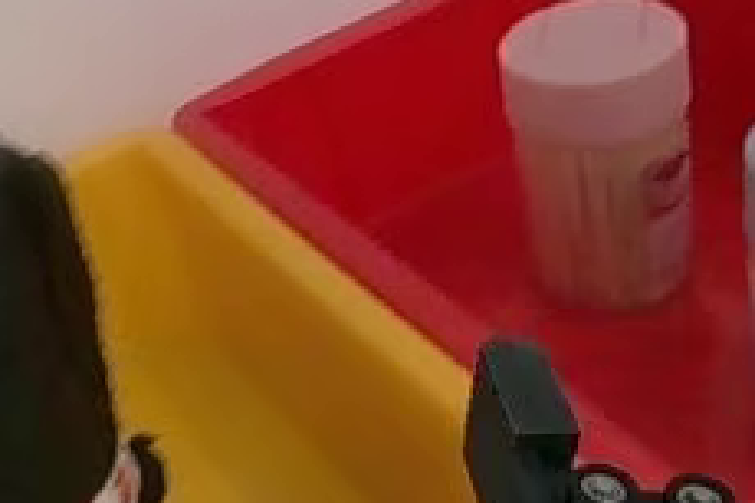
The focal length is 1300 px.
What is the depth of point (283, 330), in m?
0.345
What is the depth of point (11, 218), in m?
0.206
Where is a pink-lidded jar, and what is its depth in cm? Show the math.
Location: (595, 67)
Edges: (517, 152), (687, 152)
Apparent span = 687 - 517 = 170 px
Physical span ≈ 4.6 cm
Depth = focal length × physical span / apparent span = 1300 × 4.6 / 170 = 35.2 cm
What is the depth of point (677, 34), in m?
0.346
